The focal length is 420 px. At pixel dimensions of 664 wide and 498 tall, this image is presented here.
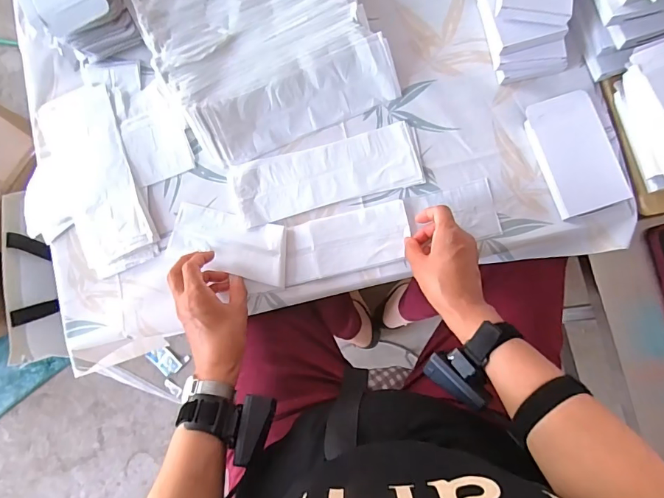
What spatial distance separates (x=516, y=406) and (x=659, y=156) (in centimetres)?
36.5

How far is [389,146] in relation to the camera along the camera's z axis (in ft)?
1.892

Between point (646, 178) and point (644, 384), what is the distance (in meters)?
0.277

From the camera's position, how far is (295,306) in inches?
22.67

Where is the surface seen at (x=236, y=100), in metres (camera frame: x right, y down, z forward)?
(-0.126, -0.196, 0.557)

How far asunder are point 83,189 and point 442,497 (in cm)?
57.4

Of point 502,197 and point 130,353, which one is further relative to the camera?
point 130,353

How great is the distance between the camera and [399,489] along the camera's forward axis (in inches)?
11.11

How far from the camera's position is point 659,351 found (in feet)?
1.888

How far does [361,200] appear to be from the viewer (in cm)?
57.2

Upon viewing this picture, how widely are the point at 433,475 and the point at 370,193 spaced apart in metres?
0.364

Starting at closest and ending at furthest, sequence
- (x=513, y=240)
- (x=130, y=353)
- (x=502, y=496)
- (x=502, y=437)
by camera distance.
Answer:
(x=502, y=496), (x=502, y=437), (x=513, y=240), (x=130, y=353)

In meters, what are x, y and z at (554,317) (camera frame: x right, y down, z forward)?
(0.301, 0.092, 0.570)

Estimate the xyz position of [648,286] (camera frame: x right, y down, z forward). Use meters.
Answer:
(0.442, 0.052, 0.589)

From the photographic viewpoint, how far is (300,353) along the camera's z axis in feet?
1.841

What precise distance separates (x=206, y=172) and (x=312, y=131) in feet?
0.518

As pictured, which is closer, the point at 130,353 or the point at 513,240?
the point at 513,240

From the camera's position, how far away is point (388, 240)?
0.561 metres

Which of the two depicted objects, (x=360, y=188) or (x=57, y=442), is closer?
(x=360, y=188)

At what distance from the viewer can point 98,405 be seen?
1100 millimetres

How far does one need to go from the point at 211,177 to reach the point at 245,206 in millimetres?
68

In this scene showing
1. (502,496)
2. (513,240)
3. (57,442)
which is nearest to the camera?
(502,496)

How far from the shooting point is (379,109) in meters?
0.586
